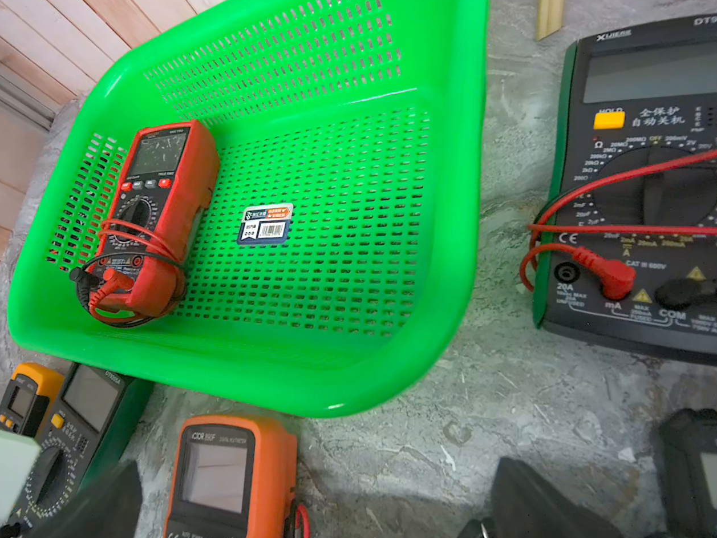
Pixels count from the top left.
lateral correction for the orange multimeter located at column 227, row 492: left
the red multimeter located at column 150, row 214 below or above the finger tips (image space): above
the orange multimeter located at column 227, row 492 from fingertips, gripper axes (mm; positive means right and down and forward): -54, 119, 80
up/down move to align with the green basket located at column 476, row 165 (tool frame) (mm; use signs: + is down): -52
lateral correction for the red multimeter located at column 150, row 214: left
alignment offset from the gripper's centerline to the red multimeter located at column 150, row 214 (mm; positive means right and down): -149, 23
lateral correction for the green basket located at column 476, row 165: right
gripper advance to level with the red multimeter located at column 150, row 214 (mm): 253
